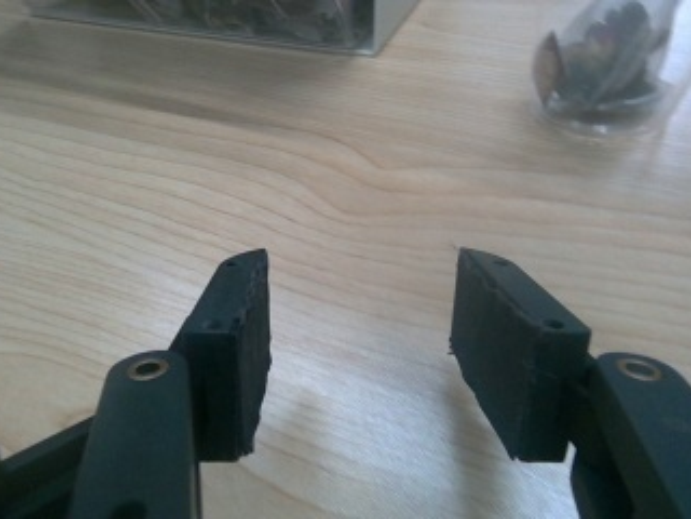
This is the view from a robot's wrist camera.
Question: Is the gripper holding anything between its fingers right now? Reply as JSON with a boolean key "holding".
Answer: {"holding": false}

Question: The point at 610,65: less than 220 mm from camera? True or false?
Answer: true

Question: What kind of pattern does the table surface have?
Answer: Wood grain

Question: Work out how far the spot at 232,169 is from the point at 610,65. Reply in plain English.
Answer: Looks like 135 mm.

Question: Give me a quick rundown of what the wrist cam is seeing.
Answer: Two black gripper fingers are open over a light wood-look surface, with nothing between them. At the top left is part of a clear-sided container with stuff inside, and at the top right is a small transparent container or wrapping holding dark, flake-like pieces.

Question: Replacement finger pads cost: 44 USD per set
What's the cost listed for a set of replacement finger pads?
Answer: 44 USD

